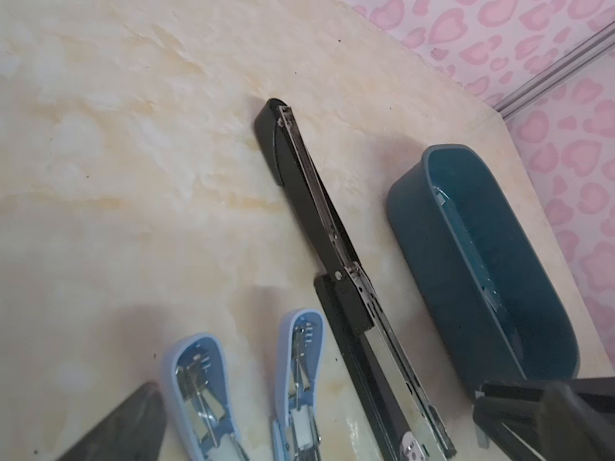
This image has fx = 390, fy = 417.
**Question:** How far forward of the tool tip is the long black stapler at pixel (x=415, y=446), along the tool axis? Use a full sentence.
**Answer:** Along the gripper's pointing direction, the long black stapler at pixel (x=415, y=446) lies ahead of the fingertips by 4 inches.

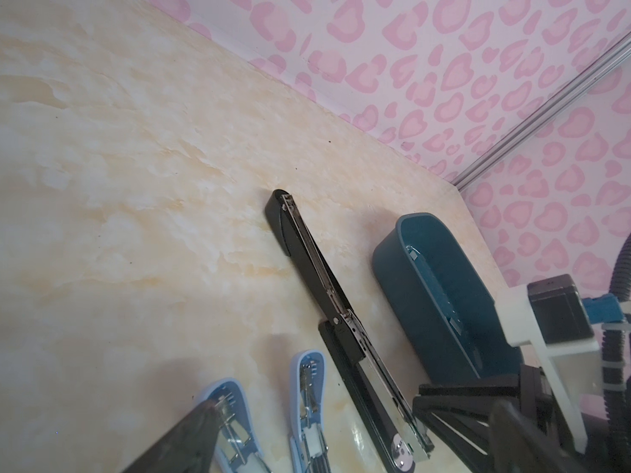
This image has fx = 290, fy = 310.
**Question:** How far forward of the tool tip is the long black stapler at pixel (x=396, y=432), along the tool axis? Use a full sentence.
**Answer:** Along the gripper's pointing direction, the long black stapler at pixel (x=396, y=432) lies ahead of the fingertips by 4 inches.

